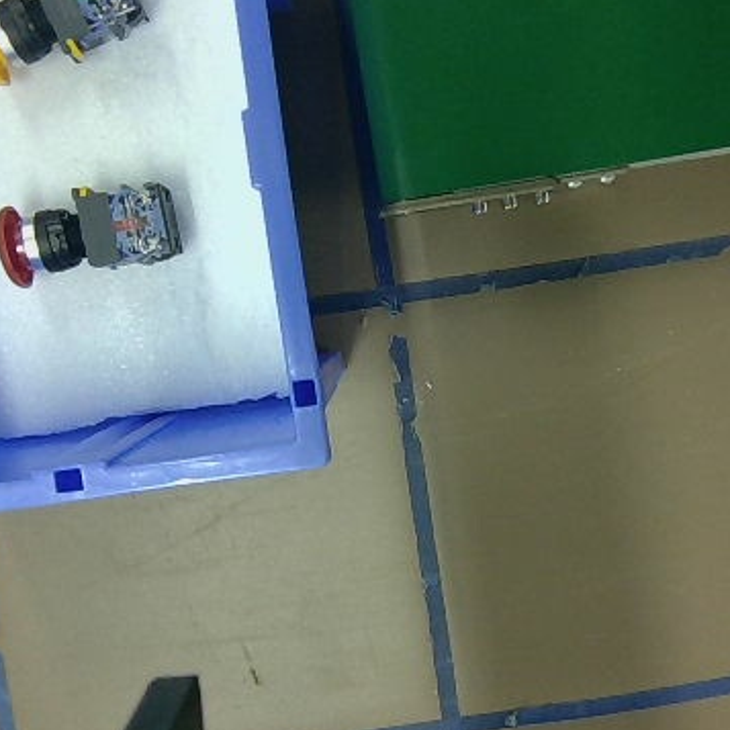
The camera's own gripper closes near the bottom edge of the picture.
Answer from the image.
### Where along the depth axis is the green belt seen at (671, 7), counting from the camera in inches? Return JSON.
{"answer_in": 16.7}

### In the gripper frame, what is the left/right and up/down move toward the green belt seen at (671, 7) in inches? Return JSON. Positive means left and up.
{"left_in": -4.1, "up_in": 7.3}

